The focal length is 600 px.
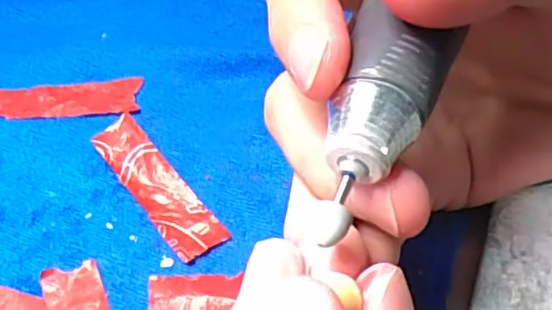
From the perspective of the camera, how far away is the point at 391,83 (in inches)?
4.37

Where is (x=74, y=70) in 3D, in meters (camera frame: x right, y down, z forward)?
(-0.077, -0.032, 0.230)

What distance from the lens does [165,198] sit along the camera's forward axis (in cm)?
18.9

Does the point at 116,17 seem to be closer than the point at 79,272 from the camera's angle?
No

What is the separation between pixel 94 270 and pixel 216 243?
3.6 cm

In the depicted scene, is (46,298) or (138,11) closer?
(46,298)

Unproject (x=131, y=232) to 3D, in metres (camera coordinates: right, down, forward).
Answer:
(-0.044, 0.024, 0.184)

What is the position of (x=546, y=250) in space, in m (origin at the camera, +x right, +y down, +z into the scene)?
(0.074, 0.026, 0.167)

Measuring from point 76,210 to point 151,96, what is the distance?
53 millimetres

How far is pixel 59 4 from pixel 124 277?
147 mm

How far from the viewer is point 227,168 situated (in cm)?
19.9

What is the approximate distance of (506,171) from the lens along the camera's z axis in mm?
173

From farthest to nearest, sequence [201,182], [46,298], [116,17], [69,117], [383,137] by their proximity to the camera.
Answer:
[116,17] > [69,117] > [201,182] > [46,298] > [383,137]

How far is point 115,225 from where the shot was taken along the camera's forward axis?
186mm

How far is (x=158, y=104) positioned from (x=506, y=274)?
5.05 inches

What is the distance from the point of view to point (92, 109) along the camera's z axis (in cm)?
21.8

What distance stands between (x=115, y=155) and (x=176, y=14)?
0.08m

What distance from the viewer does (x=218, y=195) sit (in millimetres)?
191

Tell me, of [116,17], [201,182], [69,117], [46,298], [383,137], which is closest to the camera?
[383,137]

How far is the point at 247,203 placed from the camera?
18.9 cm

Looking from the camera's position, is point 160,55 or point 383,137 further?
point 160,55

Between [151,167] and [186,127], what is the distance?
0.02 metres

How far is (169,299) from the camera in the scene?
0.17 metres
